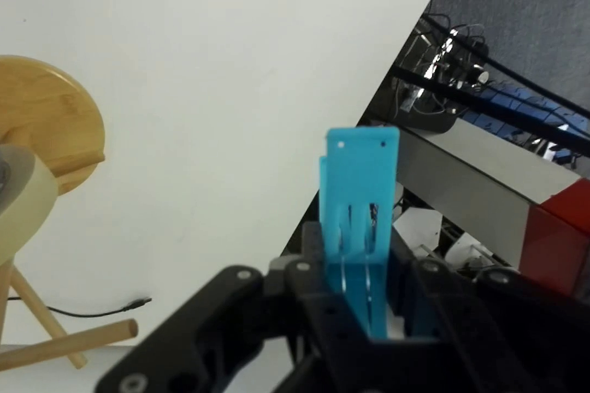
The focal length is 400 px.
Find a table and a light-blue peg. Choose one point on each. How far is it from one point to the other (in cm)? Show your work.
Table: at (193, 136), depth: about 50.7 cm
Light-blue peg: at (361, 189), depth: about 13.8 cm
Difference in the image plane: about 14.9 cm
Depth difference = 50.7 - 13.8 = 36.9 cm
Distance = sqrt(difference in the image plane^2 + depth difference^2) = sqrt(14.9^2 + 36.9^2) = 39.8 cm
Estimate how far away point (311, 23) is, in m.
0.492
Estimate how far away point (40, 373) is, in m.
0.621
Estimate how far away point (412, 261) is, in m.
0.132
